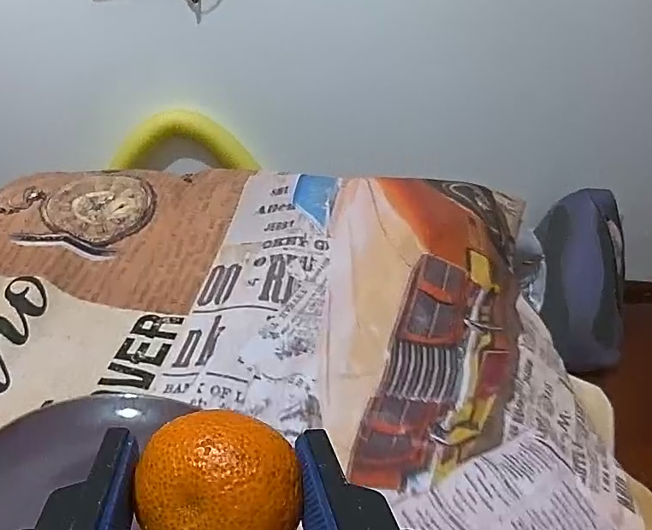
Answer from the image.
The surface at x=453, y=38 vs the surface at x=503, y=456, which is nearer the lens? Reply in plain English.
Of the surface at x=453, y=38 and the surface at x=503, y=456, the camera is closer to the surface at x=503, y=456.
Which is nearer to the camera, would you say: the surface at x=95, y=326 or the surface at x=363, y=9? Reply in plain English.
Of the surface at x=95, y=326 and the surface at x=363, y=9, the one in front from the camera's view is the surface at x=95, y=326.
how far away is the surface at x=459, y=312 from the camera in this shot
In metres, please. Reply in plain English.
Measured from the camera, the surface at x=459, y=312 is 0.440 meters away.
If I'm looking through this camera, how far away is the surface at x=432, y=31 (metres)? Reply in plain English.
Relative to the camera, the surface at x=432, y=31 sits at a depth of 1.190 meters.
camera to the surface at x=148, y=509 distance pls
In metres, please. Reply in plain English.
From the lens, the surface at x=148, y=509 is about 0.093 meters away.
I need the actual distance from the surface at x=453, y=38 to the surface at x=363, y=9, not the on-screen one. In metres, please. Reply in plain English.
The 3D distance between the surface at x=453, y=38 and the surface at x=363, y=9 comes to 0.228 meters.
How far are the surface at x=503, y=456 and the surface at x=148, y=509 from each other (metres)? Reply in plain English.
The distance separating the surface at x=503, y=456 and the surface at x=148, y=509 is roughly 0.279 meters.
